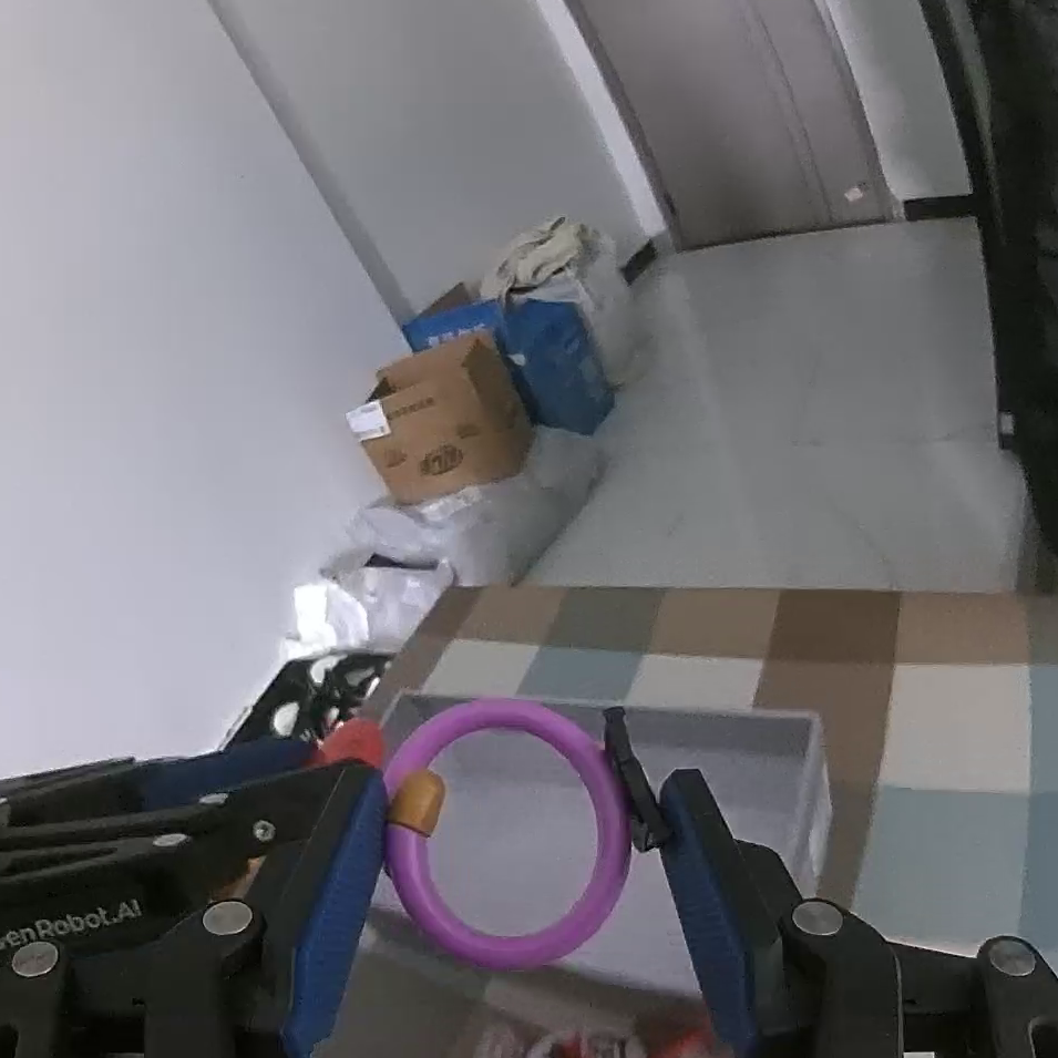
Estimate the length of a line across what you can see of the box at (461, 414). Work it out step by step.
Physical size ≈ 28.8 cm
Edges: (367, 455), (515, 392)
Apparent size = √((515 - 367)² + (455 - 392)²) = 161 px
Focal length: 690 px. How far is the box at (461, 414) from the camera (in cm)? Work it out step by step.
Distance from the camera = focal length × physical size / apparent size = 690 × 28.8 / 161 = 123.4 cm
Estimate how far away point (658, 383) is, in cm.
150.5
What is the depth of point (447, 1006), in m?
0.239
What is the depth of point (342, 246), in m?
1.180
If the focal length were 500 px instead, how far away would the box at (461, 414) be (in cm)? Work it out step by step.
Distance from the camera = focal length × physical size / apparent size = 500 × 28.8 / 161 = 89.4 cm
